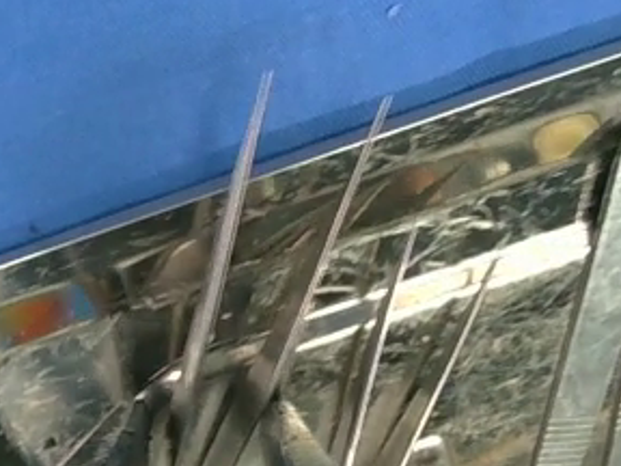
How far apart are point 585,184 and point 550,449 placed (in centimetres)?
6.2

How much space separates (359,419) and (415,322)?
0.023 metres

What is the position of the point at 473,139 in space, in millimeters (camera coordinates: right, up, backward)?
(25, 14, -132)

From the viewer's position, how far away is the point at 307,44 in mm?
120

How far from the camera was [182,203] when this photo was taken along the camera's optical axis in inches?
4.93

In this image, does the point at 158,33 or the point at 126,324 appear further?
the point at 126,324

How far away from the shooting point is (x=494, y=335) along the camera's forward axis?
6.21 inches

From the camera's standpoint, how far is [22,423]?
0.467 feet

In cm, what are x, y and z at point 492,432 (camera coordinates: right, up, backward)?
(3.6, -4.0, -17.0)

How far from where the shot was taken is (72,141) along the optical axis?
0.120 m

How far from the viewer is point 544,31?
0.126 metres

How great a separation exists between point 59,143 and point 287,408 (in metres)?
0.055

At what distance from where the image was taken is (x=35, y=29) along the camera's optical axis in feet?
0.366

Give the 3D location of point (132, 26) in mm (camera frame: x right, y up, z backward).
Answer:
(-24, 28, -114)

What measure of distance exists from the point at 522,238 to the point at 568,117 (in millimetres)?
23

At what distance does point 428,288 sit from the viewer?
14.7 cm

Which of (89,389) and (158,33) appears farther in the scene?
(89,389)

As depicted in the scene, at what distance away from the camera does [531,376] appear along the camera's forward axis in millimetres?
165

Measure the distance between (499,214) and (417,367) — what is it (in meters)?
0.033

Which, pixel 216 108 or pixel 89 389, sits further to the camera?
pixel 89 389
